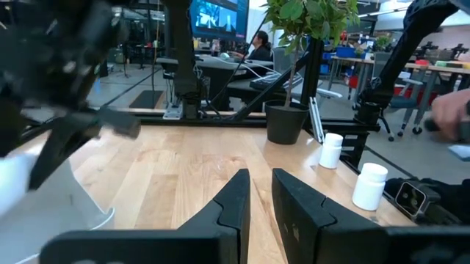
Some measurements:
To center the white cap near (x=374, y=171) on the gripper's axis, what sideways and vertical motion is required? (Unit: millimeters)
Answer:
right 209 millimeters, down 129 millimeters
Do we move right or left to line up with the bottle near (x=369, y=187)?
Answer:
right
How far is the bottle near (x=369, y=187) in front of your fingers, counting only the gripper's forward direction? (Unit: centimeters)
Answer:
23.6 centimeters
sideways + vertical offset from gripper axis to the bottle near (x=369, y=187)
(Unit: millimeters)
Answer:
right 205 millimeters, down 155 millimeters
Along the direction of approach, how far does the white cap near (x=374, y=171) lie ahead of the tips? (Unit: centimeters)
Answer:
23.8 centimeters
